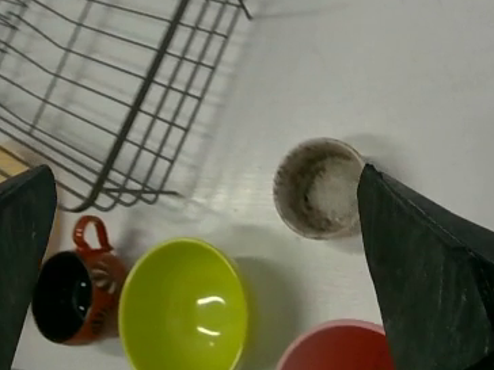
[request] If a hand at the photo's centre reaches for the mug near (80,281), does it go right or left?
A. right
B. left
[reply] B. left
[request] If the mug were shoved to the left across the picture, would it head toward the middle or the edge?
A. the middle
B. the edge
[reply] B. the edge
